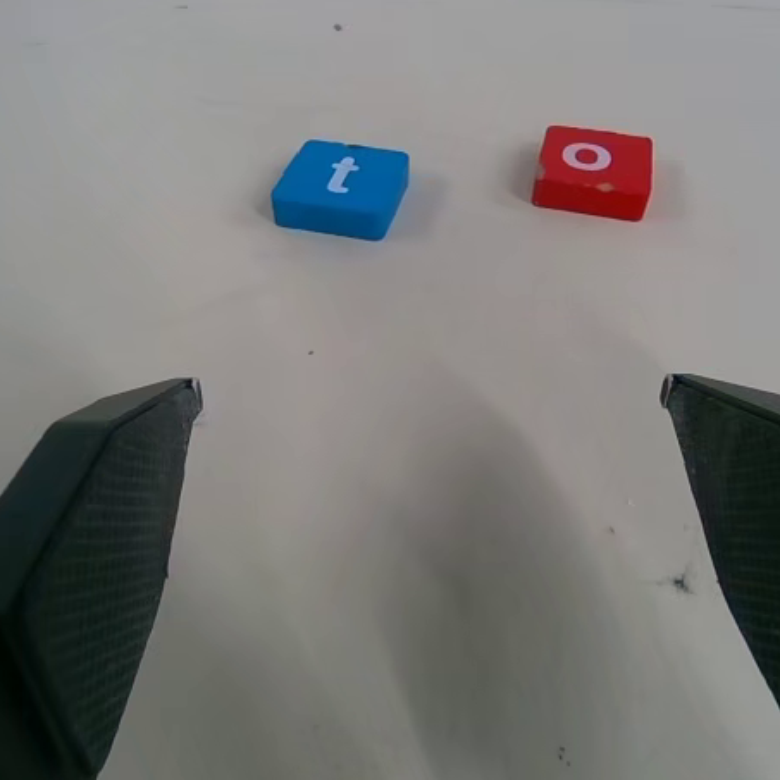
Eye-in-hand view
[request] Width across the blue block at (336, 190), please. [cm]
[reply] 3.3
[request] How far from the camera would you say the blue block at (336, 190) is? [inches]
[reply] 7.1
